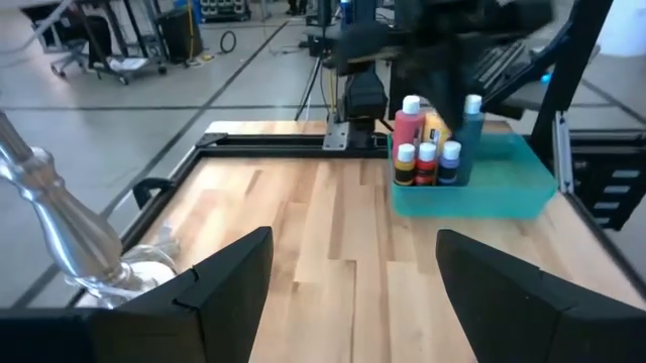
Find the real distance, not the image one, between the surface at (x=92, y=141) and the surface at (x=139, y=53).
A: 0.46 meters B: 3.85 meters C: 0.93 meters D: 1.89 meters
Answer: D: 1.89 meters
What's the range from the camera to the surface at (x=386, y=127)?
A: 0.77 meters B: 3.48 meters C: 1.64 meters
Answer: A: 0.77 meters
How far does the camera sit from the surface at (x=92, y=141)?
A: 2.58 meters B: 6.57 meters C: 1.62 meters D: 4.12 meters
Answer: A: 2.58 meters
